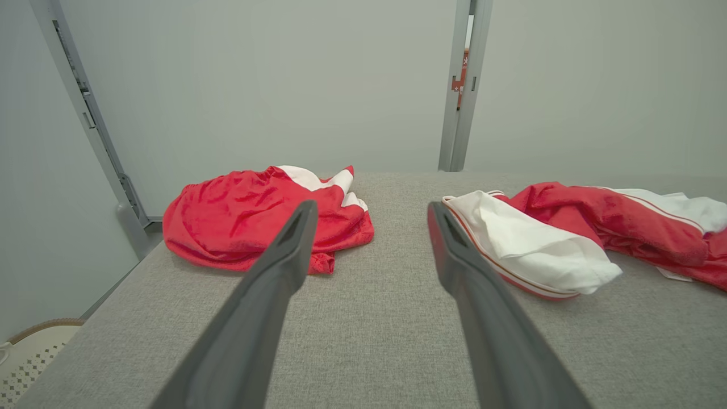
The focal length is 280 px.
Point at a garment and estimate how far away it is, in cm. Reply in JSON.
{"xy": [228, 213], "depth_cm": 33.3}
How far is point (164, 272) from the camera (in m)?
0.296
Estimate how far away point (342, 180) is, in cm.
36.1
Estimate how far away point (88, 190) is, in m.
0.565
